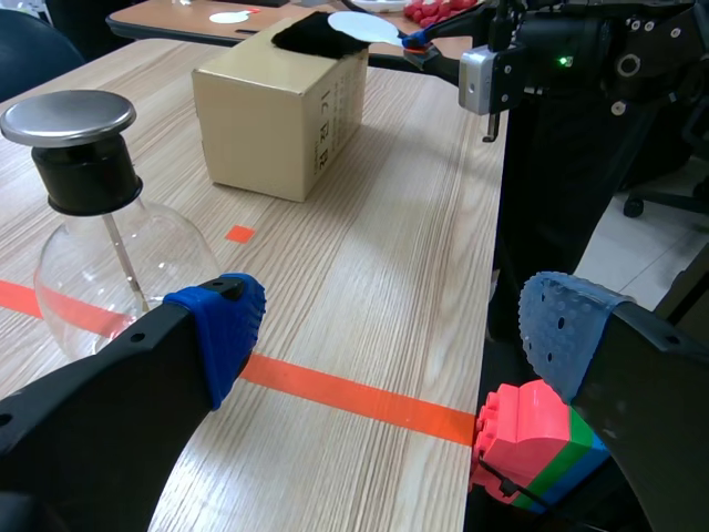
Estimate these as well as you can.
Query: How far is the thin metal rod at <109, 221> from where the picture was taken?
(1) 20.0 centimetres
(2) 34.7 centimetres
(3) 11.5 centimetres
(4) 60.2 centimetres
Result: 1
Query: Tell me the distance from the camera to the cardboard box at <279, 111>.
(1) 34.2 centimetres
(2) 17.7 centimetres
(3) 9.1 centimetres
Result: 1
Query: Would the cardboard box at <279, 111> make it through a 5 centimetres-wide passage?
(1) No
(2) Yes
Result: 1
